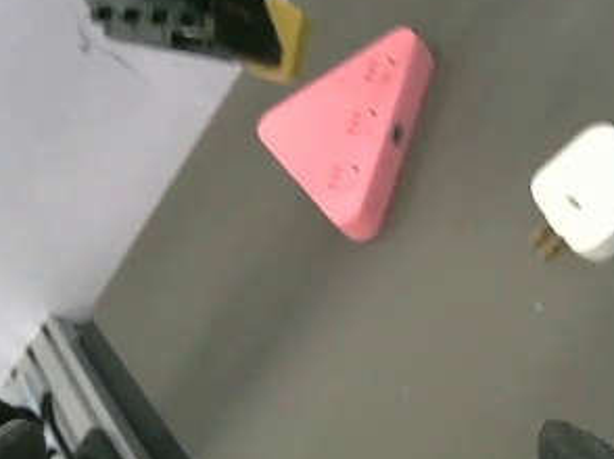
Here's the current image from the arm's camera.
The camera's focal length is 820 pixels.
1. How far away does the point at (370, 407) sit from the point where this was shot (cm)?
49.2 centimeters.
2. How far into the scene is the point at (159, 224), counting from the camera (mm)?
785 millimeters.
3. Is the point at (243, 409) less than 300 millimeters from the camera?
No.
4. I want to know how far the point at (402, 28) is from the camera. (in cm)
64.8 centimeters.
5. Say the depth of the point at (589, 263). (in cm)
43.0 centimeters.
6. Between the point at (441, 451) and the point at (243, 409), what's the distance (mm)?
180 millimeters.
